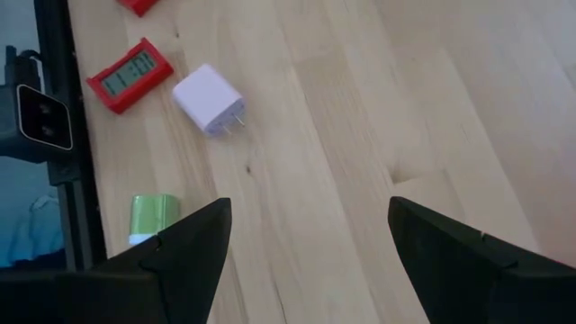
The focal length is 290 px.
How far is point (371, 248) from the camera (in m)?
0.230
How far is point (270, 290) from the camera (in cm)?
22.3
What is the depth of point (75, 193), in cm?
23.6
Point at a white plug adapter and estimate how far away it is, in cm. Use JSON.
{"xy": [204, 94], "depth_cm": 22.9}
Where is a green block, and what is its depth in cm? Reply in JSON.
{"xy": [155, 207], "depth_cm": 21.1}
